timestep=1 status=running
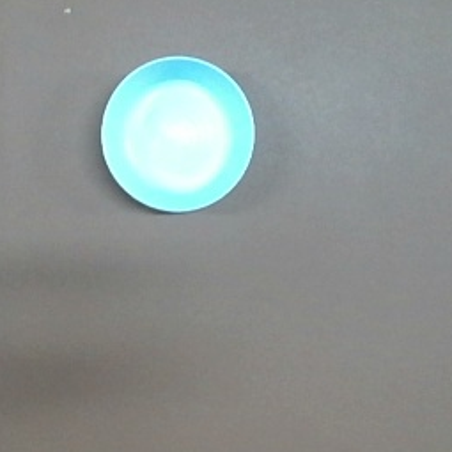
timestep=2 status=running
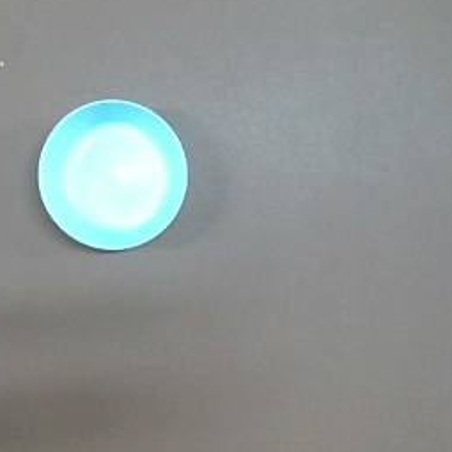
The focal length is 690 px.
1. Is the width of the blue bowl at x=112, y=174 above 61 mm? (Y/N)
Y
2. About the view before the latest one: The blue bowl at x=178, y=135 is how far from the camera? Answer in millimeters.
571
